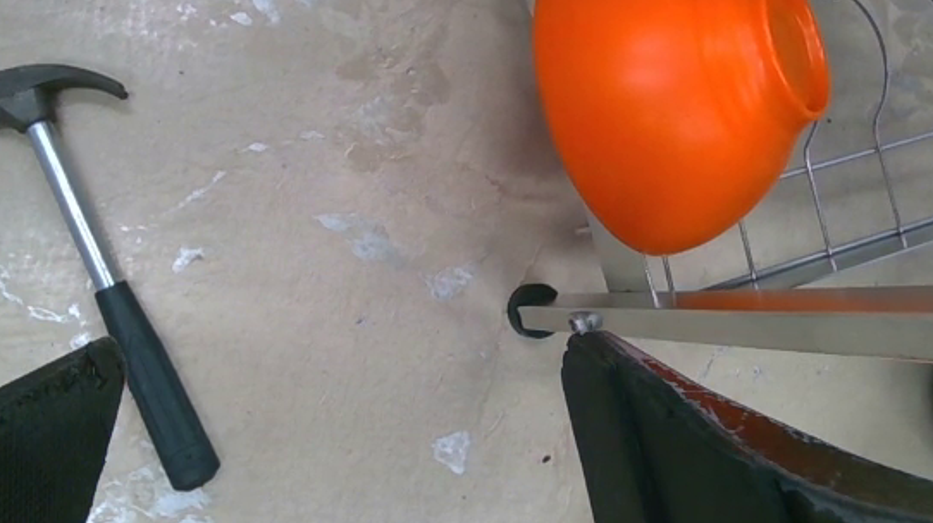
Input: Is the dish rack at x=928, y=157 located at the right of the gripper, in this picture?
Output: Yes.
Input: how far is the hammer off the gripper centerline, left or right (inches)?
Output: For the hammer: 5.0 inches left.
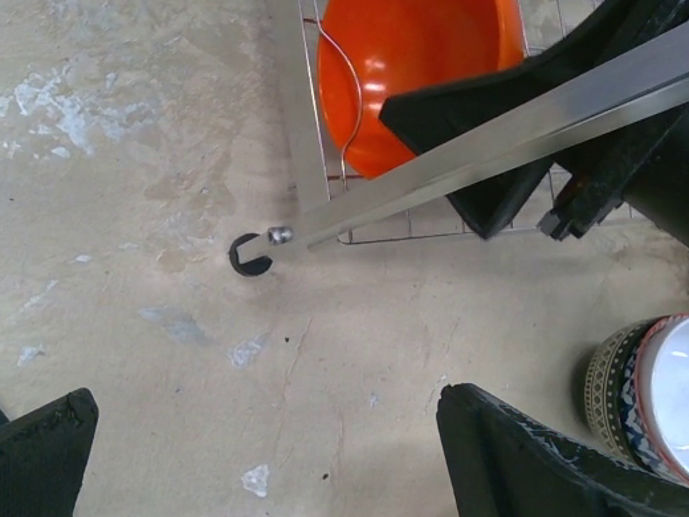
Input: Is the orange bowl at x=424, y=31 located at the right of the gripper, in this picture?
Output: Yes.
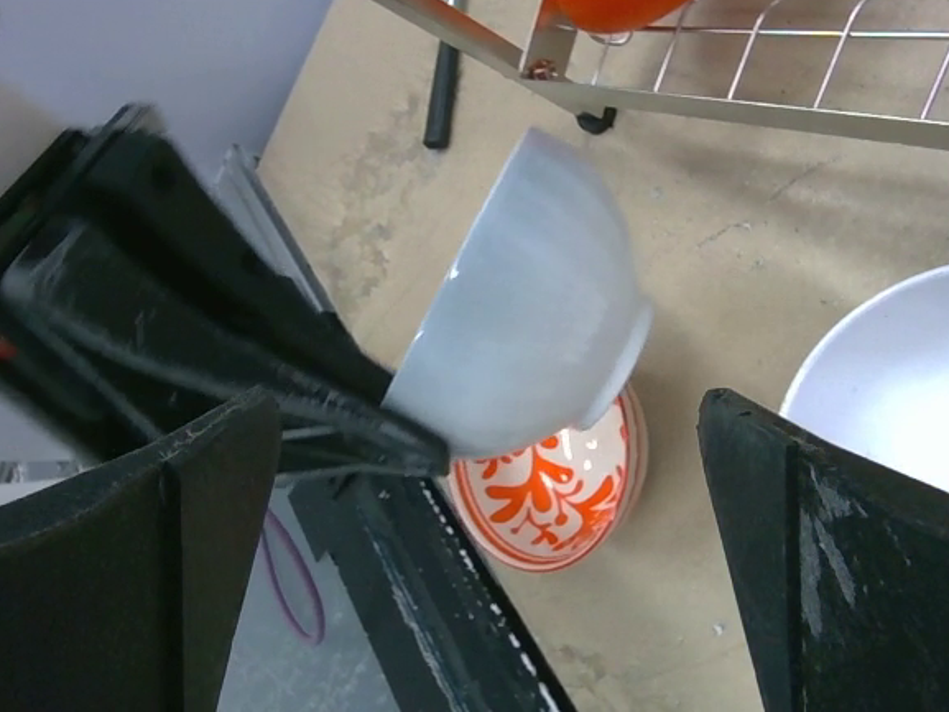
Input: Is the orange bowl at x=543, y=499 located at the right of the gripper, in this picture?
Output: Yes.
